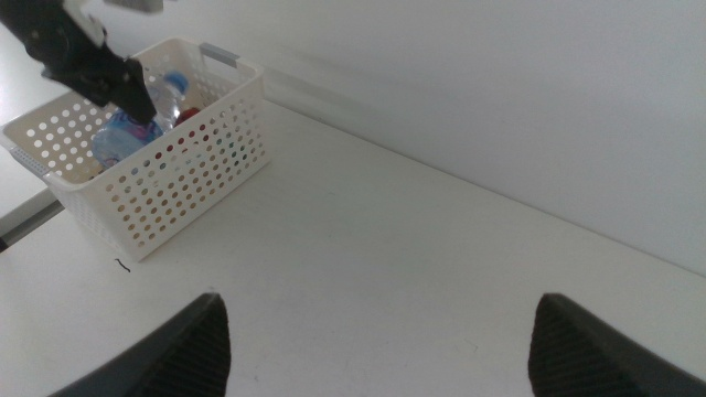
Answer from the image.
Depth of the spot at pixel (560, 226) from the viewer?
about 0.613 metres
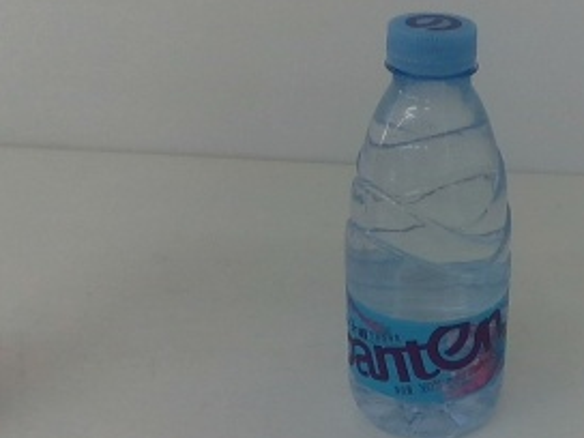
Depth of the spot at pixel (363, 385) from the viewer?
about 0.383 metres
